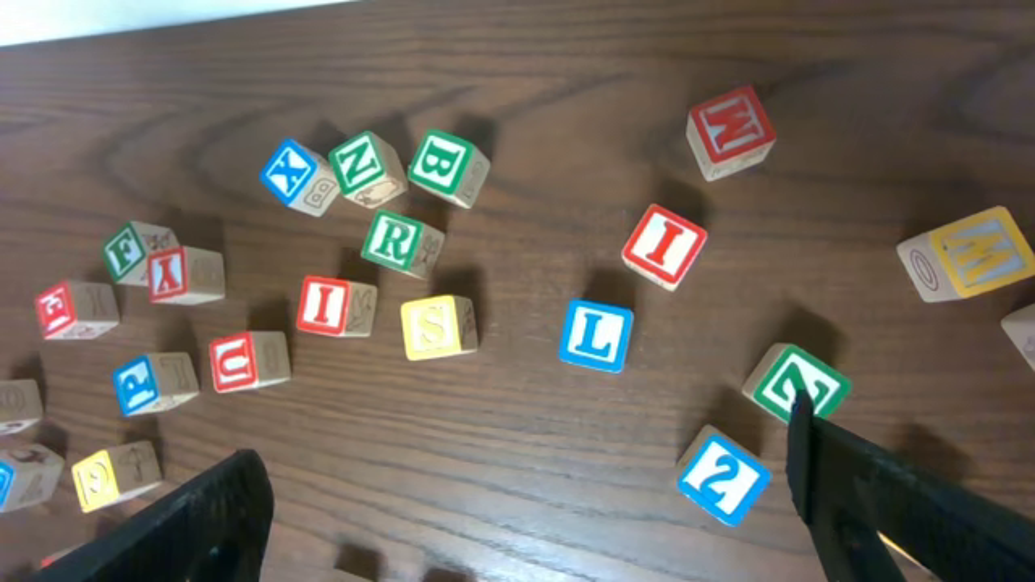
To make space for a caption beside the yellow cube at x=440, y=330, away from the red-framed cube at x=667, y=241, should the image be padded on the left or right edge?
=> Left.
Reading the objects left to right like words in a sentence, does the green-lettered cube at x=450, y=164 come before or after the red-framed cube at x=667, y=241?
=> Before.
